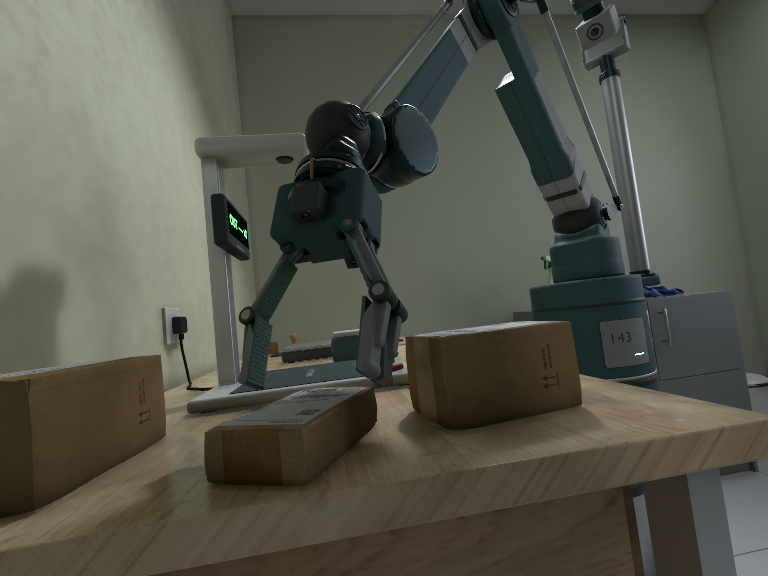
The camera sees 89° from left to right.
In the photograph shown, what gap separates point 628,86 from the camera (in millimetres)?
2368

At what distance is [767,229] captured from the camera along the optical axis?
2.241 meters

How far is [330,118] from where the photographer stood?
18.14 inches

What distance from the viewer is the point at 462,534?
0.316 metres

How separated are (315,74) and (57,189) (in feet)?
6.118

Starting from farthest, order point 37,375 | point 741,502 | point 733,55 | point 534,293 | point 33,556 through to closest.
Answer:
point 733,55 > point 741,502 > point 534,293 > point 37,375 > point 33,556

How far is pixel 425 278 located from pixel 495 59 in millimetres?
1363

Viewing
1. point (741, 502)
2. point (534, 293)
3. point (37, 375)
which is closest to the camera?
point (37, 375)

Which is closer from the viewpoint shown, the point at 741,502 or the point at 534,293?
the point at 534,293

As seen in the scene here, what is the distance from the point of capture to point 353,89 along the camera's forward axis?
7.016 feet

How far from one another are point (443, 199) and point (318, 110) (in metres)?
1.751

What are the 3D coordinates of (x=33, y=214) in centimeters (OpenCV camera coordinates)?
(-46.1, -9.7, 51.0)

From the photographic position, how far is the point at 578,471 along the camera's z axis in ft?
0.891

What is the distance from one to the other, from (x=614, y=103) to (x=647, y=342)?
0.745m

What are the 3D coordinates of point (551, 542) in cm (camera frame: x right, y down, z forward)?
(14.1, 21.3, 32.5)

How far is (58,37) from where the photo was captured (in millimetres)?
599

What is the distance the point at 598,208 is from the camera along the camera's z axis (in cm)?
105.0

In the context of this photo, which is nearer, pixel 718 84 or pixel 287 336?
pixel 287 336

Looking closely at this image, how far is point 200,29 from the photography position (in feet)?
4.690

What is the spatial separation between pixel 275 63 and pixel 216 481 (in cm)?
230.6

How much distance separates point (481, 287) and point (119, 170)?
1.756 metres

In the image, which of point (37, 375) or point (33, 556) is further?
point (37, 375)

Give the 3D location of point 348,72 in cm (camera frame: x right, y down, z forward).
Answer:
(-19.6, -119.0, 214.3)
